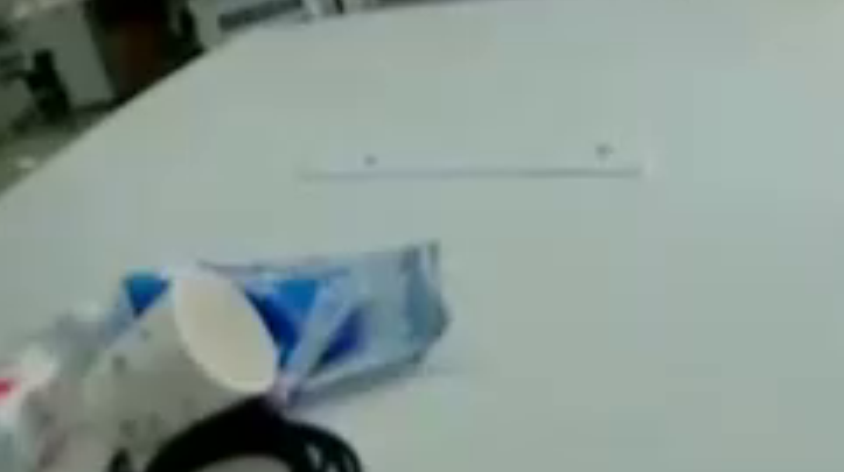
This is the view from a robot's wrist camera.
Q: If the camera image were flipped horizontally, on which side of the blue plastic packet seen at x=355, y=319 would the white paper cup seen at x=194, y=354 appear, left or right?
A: right
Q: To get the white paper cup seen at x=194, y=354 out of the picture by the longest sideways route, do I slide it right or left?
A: right
